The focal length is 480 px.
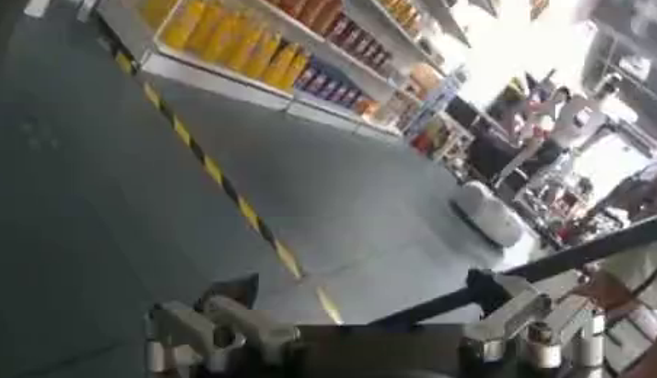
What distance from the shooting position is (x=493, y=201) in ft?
11.959

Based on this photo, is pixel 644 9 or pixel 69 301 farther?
pixel 644 9

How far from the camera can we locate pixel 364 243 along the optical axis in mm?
1858

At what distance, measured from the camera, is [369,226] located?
2.083 meters

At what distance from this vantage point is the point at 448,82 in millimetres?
4066

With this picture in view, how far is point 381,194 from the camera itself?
2672 millimetres

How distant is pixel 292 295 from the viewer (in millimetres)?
1214

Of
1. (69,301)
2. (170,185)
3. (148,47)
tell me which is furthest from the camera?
(148,47)

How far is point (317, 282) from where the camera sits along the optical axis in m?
1.362

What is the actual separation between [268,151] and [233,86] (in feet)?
1.299

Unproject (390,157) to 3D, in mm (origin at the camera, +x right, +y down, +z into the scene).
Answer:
(494, -250, 3804)

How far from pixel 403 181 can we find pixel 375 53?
0.947 metres

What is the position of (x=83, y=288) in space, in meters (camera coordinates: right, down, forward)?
(-0.393, 0.159, 0.792)

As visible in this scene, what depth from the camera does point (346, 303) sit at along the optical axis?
1.384 m

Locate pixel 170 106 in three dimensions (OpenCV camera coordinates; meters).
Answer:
(-0.526, -0.276, 1.618)

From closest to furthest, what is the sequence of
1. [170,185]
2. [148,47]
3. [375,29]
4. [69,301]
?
[69,301]
[170,185]
[148,47]
[375,29]

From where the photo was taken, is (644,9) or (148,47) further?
(644,9)

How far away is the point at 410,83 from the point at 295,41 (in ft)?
5.745

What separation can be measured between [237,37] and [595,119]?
8.594 feet

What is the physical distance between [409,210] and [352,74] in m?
0.954

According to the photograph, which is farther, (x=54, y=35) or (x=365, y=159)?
(x=365, y=159)

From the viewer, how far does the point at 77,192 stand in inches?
37.86

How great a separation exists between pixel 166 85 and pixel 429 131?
3.506 m
